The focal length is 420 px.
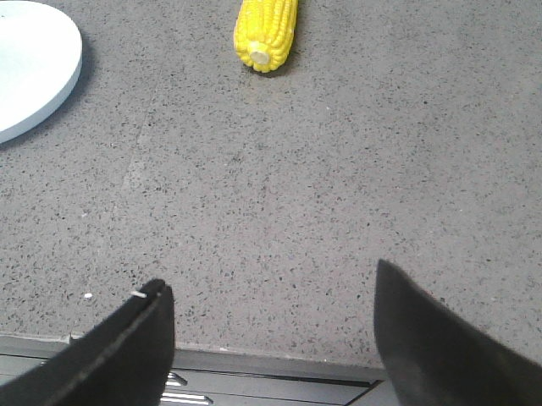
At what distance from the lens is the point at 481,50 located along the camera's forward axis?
391 millimetres

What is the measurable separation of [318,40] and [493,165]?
0.196 m

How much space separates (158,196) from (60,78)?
15.5 cm

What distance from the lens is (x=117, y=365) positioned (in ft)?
0.259

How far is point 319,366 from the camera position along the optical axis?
257 millimetres

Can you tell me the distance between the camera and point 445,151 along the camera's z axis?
33.0 cm

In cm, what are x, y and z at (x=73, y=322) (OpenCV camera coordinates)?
(-12.4, 8.3, 26.8)

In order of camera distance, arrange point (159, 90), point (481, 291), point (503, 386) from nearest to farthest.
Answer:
point (503, 386)
point (481, 291)
point (159, 90)

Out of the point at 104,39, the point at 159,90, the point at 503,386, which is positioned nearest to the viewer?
the point at 503,386

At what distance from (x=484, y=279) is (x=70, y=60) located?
378 millimetres

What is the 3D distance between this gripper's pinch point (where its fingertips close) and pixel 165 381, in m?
0.035

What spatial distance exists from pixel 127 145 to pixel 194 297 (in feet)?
0.474

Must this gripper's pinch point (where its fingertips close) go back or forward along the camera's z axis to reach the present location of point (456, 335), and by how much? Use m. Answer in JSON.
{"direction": "back", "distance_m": 0.036}

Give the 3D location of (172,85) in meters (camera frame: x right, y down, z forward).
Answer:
(-0.087, -0.097, 0.378)

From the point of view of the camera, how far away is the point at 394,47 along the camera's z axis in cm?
39.7

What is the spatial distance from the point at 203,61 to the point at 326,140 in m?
0.146

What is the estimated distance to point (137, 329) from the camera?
0.089m

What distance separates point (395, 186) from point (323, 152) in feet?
0.199

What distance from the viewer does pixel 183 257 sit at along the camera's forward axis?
0.948 feet

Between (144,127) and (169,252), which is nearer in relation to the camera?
(169,252)

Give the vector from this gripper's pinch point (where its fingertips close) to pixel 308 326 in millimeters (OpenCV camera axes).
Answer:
(22, 51, 145)

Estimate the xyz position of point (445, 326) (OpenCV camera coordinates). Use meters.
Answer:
(0.035, 0.027, 0.083)

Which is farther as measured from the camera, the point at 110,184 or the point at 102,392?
the point at 110,184

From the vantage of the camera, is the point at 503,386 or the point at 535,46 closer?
the point at 503,386

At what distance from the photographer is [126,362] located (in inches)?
3.28

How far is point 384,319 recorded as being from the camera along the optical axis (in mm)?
110

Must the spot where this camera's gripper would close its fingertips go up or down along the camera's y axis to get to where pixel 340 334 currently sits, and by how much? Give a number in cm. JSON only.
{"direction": "down", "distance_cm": 5.6}
